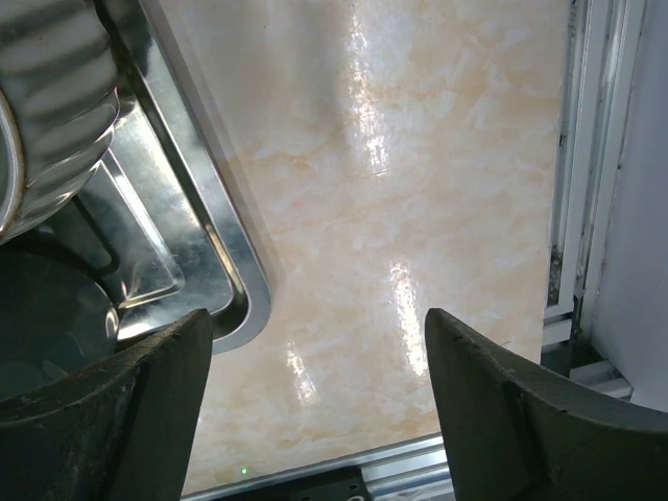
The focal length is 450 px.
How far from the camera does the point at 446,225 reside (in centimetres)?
23.7

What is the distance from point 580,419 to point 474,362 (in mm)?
38

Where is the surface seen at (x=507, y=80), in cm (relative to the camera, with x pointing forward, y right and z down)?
(19.6, 7.5, -7.4)

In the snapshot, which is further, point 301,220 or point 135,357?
point 301,220

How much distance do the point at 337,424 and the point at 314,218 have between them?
0.176 meters

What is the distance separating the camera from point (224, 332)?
24.6cm

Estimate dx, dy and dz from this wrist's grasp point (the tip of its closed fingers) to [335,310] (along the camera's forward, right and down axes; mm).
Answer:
(112, 6, 13)

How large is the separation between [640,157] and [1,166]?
1.088 feet

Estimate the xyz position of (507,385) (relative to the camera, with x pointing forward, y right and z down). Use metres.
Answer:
(0.085, 0.033, 0.026)

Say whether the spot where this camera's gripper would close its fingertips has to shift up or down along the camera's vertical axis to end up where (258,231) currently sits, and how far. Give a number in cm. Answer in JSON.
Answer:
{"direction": "up", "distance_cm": 3.1}

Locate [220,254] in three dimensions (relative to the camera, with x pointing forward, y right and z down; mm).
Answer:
(225, -57, 2)

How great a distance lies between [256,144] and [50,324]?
11.3 centimetres

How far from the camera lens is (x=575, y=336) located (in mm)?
359

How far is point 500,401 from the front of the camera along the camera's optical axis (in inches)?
3.44

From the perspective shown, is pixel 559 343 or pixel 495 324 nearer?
pixel 495 324

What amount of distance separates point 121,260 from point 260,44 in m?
0.124

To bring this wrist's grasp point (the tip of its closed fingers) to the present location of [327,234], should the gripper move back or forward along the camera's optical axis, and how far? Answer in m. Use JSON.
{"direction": "forward", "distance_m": 0.080}

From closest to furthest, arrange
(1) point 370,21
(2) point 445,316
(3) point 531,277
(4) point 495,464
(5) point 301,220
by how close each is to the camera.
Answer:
(4) point 495,464 → (2) point 445,316 → (1) point 370,21 → (5) point 301,220 → (3) point 531,277

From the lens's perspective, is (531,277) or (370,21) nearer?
(370,21)

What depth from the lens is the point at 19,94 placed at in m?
0.102

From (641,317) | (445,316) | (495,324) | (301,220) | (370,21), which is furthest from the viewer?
(641,317)

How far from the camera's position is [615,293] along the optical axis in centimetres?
33.8

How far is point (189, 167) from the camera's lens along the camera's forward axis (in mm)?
190

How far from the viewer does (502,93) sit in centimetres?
19.9

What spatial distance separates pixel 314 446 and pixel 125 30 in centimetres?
29.6

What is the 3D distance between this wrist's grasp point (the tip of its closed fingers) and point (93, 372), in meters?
0.073

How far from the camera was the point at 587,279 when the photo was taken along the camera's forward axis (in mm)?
341
